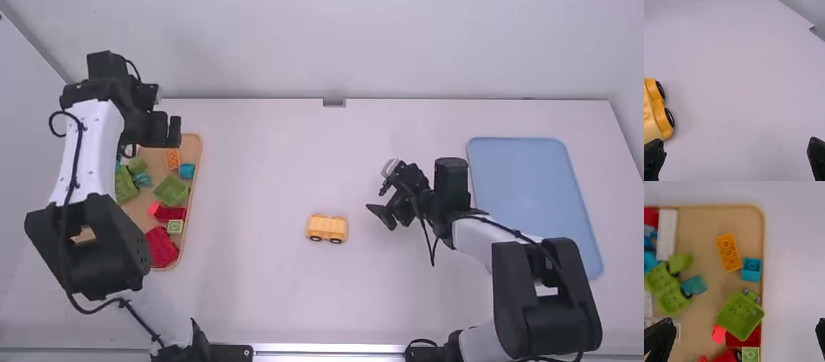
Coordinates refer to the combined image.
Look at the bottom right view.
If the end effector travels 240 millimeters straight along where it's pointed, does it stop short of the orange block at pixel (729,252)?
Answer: No
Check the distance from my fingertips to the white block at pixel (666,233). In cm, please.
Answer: 25.9 centimeters
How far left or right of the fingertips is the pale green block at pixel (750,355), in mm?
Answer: Right: 12 millimeters
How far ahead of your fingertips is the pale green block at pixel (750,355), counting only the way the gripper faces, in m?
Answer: 0.113 meters
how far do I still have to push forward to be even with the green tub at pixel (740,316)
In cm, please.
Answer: 12.8 centimeters
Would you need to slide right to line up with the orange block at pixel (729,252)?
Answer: No
